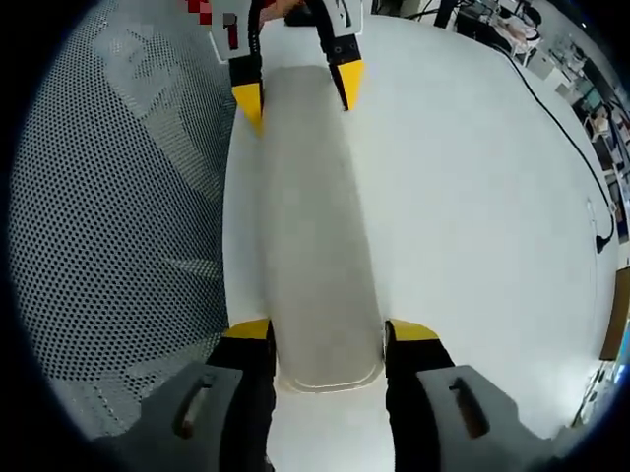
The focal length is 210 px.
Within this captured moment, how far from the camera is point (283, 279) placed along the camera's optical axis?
0.102 metres

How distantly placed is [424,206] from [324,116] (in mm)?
97

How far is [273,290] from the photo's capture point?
103 millimetres

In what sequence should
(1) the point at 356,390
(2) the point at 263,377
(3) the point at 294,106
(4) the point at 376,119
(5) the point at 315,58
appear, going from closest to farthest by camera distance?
(2) the point at 263,377, (1) the point at 356,390, (3) the point at 294,106, (4) the point at 376,119, (5) the point at 315,58

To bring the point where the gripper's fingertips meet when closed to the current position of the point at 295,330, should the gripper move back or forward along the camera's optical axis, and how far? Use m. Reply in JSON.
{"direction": "back", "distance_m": 0.034}

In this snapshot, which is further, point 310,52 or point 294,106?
point 310,52

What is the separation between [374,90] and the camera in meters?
0.168

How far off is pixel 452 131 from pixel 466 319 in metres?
0.166

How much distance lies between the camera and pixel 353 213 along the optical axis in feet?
0.380

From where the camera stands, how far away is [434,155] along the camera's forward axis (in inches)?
5.81

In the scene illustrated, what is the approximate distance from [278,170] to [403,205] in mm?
87

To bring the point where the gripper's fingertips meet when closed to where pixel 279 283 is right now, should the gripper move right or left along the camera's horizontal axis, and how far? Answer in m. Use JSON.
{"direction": "left", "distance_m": 0.035}

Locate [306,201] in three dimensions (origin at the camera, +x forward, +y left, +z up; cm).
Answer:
(11.4, 1.0, 1.6)

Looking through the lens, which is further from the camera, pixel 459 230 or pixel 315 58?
pixel 315 58

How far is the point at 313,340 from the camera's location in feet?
0.304

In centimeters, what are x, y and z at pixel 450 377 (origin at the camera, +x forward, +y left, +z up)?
(5.0, -4.5, -5.2)

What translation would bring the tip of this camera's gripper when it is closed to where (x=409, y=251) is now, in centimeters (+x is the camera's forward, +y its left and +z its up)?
(0.3, -4.5, 4.2)

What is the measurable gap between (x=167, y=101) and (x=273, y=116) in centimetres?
10.0

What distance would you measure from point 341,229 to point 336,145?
5.8 centimetres

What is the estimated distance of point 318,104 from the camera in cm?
13.5

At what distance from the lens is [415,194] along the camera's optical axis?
0.140 metres

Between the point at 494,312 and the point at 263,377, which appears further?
the point at 494,312

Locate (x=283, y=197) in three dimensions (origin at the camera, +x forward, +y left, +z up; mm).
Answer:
(115, 23, 19)

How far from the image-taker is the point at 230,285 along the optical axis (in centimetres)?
12.8

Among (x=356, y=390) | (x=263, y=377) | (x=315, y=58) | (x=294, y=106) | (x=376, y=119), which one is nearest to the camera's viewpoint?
(x=263, y=377)

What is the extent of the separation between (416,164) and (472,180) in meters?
0.056

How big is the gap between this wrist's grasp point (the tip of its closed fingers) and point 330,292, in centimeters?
3.8
